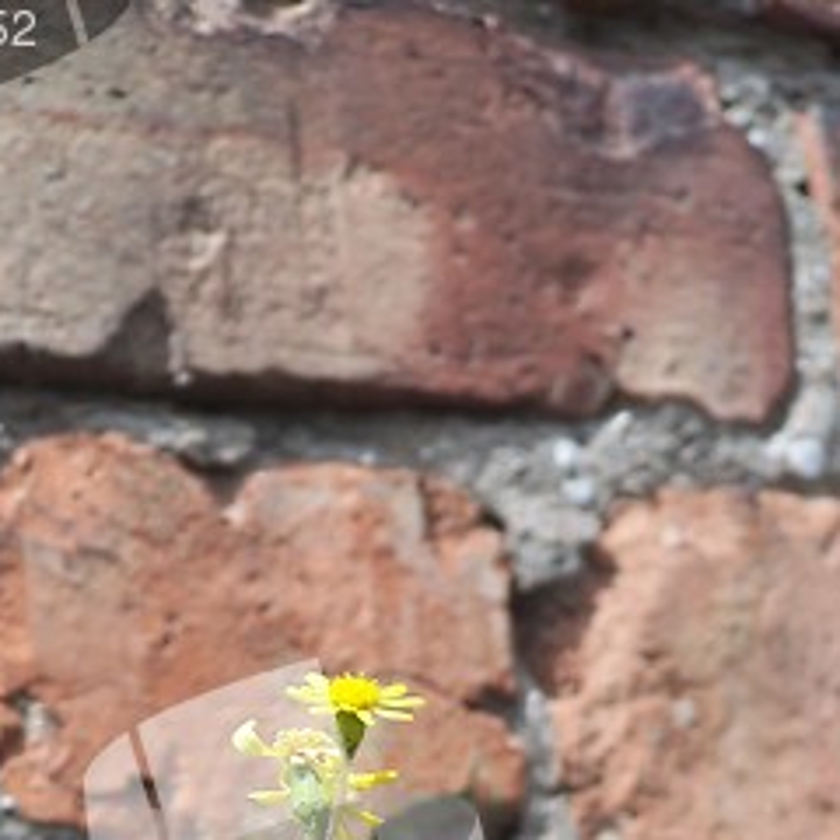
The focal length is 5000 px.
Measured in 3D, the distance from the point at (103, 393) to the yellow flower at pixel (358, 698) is 28 cm.
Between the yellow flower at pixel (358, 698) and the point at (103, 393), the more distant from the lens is the point at (103, 393).
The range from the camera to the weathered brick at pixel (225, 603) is 108 cm.
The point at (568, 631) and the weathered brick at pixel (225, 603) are 8 cm apart.
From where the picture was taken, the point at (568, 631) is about 111 cm away.
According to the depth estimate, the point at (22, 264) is 107 cm from the camera.
